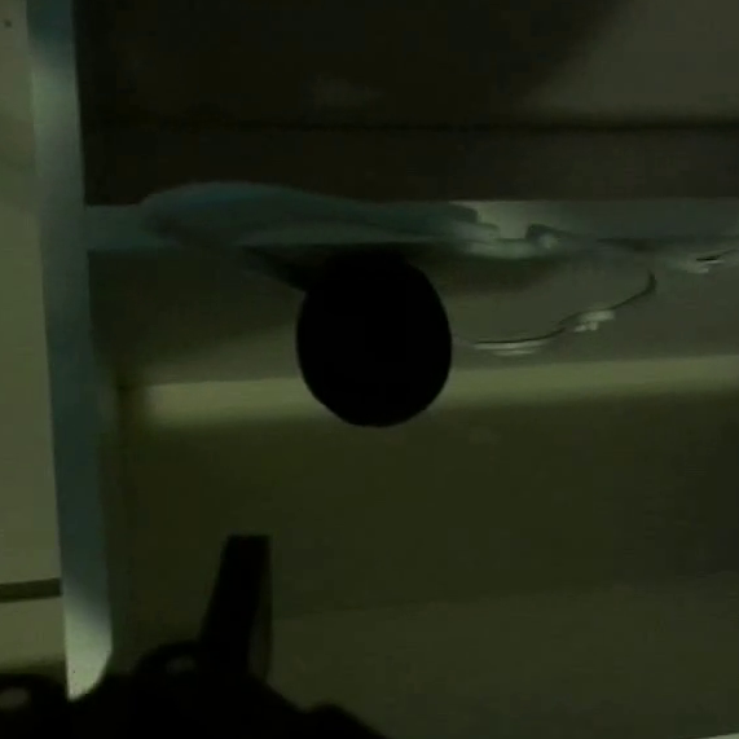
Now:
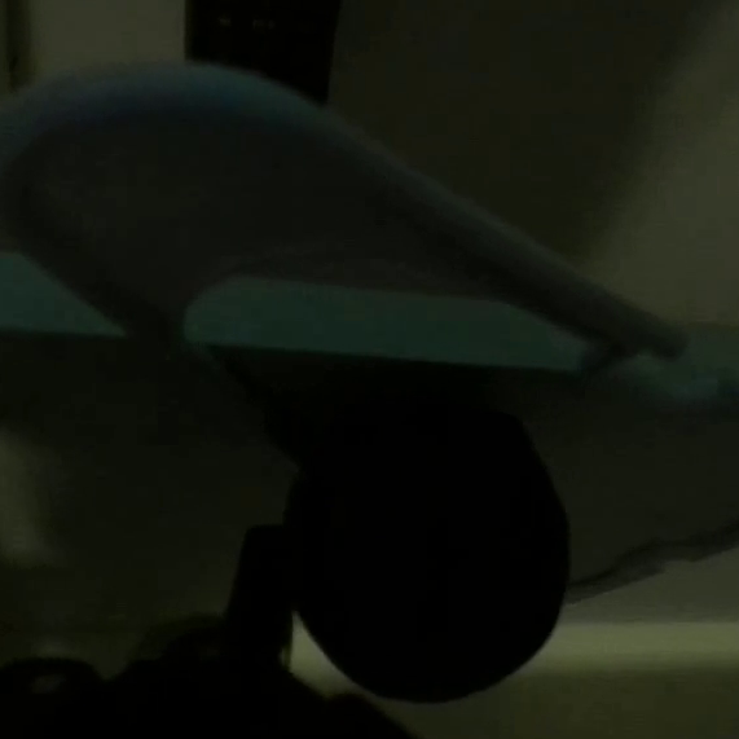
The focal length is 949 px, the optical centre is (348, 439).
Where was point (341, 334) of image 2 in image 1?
[318, 235]
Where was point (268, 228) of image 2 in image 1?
[267, 223]
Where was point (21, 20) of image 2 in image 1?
out of view
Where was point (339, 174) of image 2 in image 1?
[293, 211]
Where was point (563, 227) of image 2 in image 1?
[546, 35]
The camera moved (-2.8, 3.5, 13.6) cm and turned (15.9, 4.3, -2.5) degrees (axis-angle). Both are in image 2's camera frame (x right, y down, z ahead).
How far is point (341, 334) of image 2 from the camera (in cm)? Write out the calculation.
Match in image 1: (318, 235)
Lens distortion: small
Without the rotation = (318, 235) rotated by (-15.9, -4.3, 2.5) degrees = (250, 499)
Parallax in y = 499 - 334 = 165 px
Pixels from centre = 499 - 439 = 60 px
Depth = (focal length × move down - pixels from centre × move ahead) / parallax = (949 × 3.5 - 60 × 13.6) / 165 = (3321.5 - 816) / 165 = 2505.5 / 165 = 15.2 cm
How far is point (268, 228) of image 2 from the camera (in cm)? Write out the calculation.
Match in image 1: (267, 223)
Lens distortion: small
Without the rotation = (267, 223) rotated by (-15.9, -4.3, 2.5) degrees = (201, 485)
Parallax in y = 485 - 228 = 257 px
Pixels from centre = 485 - 439 = 46 px
Depth = (focal length × move down - pixels from centre × move ahead) / parallax = (949 × 3.5 - 46 × 13.6) / 257 = (3321.5 - 625.6) / 257 = 2695.9 / 257 = 10.5 cm
